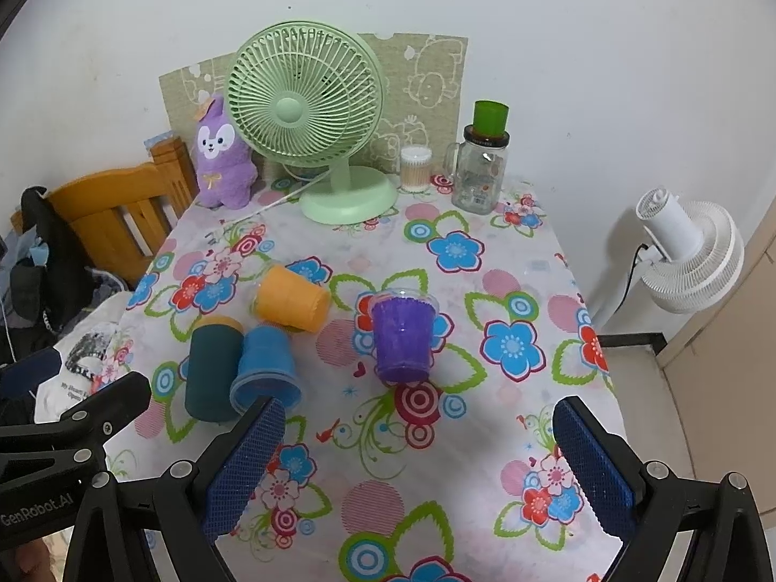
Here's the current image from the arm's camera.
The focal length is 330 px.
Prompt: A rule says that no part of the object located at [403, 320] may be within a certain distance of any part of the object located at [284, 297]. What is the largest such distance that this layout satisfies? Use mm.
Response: 57mm.

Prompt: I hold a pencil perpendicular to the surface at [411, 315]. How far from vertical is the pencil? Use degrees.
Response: 25°.

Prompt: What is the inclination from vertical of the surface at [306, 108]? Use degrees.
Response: 1°.

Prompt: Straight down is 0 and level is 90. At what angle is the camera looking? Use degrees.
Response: 41°.

